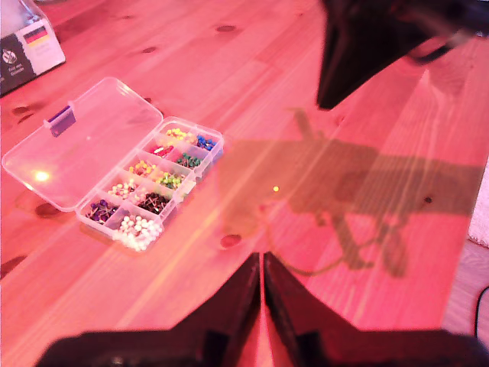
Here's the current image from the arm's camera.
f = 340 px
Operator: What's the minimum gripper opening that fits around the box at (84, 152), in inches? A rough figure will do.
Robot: 5 inches
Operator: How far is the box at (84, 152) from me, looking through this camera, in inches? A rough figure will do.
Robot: 13 inches
